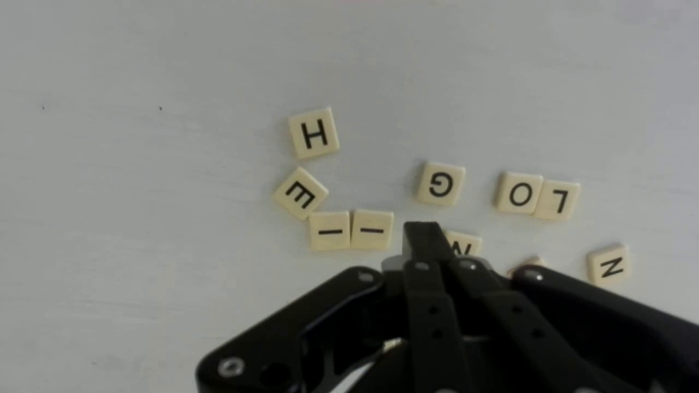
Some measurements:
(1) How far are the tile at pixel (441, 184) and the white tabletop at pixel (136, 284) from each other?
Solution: 15.4 cm
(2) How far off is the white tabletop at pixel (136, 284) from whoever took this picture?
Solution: 19.4 cm
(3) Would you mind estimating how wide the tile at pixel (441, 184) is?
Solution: 2.0 cm
